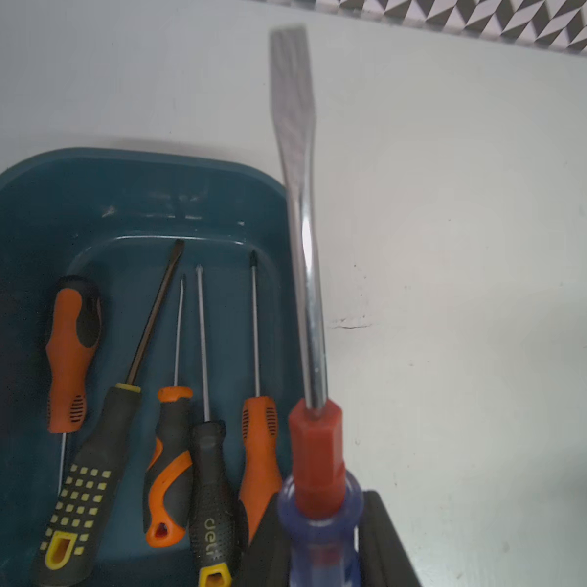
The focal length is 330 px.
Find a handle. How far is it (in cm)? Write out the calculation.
Pixel: (169, 478)
Opposite edges: (149, 465), (191, 469)
Size in the image = √((191 − 149)² + (469 − 465)²) = 42 px
True size ≈ 2.3 cm
Depth = focal length × true size ÷ size in the image = 330 × 2.3 ÷ 42 = 18.1 cm
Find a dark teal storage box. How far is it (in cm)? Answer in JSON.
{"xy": [87, 213], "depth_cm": 20.1}
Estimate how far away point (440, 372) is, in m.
0.263
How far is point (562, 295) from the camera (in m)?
0.309
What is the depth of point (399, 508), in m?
0.232
